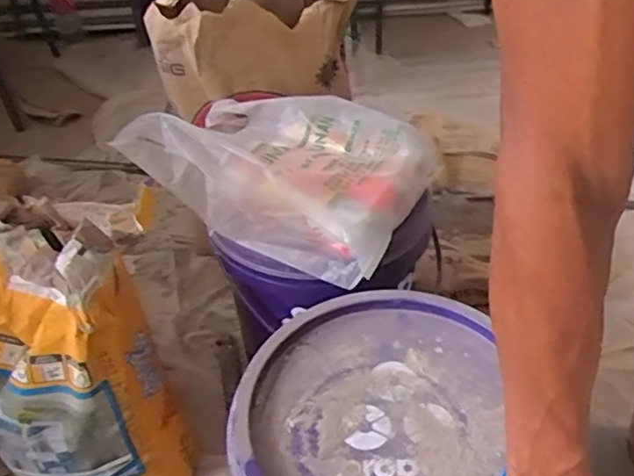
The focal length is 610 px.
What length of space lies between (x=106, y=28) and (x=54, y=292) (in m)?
1.797

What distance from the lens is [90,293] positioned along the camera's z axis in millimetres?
666

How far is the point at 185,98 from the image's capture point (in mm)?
940

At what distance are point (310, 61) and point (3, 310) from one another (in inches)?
21.53

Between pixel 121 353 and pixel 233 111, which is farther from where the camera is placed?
pixel 233 111

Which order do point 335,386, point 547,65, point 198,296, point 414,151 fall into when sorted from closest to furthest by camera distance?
point 547,65 → point 335,386 → point 414,151 → point 198,296

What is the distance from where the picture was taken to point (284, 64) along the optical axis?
3.017 feet

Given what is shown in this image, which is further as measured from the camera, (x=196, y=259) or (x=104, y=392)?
(x=196, y=259)

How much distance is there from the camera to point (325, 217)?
0.703 m

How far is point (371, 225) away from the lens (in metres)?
0.699

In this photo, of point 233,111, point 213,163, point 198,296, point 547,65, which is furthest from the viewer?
point 198,296

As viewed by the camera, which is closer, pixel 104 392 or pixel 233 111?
pixel 104 392

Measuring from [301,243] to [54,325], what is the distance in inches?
11.28

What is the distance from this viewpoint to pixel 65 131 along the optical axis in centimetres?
167.6

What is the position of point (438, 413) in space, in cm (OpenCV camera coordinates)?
(11.6, 16.7, 58.7)

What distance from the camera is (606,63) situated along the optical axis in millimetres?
251

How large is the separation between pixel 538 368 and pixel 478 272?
2.363 ft

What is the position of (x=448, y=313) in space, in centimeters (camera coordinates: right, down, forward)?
(14.4, 8.3, 67.0)

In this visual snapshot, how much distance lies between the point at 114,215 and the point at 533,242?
2.137ft

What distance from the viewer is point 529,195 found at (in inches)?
11.87

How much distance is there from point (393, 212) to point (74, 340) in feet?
1.254

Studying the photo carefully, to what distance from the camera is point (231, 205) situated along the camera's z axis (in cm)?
72.0

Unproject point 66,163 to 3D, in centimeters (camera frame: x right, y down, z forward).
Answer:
(-61.2, -18.3, 152.2)
